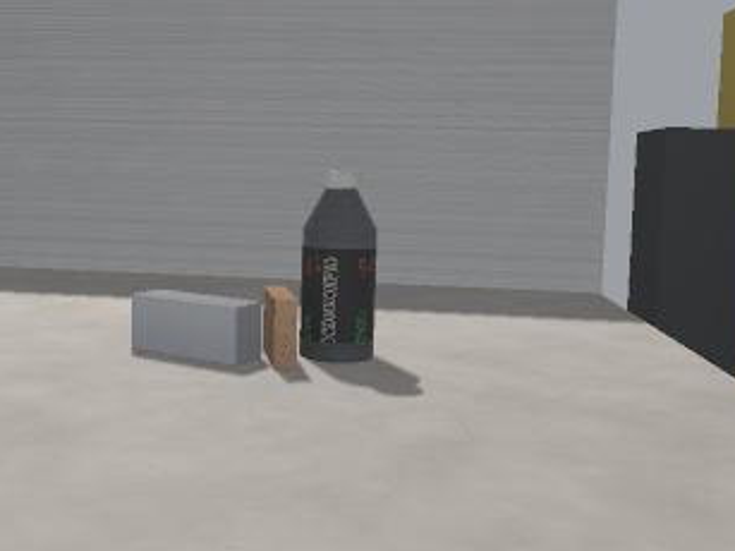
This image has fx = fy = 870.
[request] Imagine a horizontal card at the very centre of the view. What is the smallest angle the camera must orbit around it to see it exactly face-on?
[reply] 83°
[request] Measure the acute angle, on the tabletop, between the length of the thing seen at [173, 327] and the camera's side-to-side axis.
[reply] 26°
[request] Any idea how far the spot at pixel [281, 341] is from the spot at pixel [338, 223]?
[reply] 0.097 m
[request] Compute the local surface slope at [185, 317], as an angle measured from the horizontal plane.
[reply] 90°
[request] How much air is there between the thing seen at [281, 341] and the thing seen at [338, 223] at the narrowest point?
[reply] 0.010 m
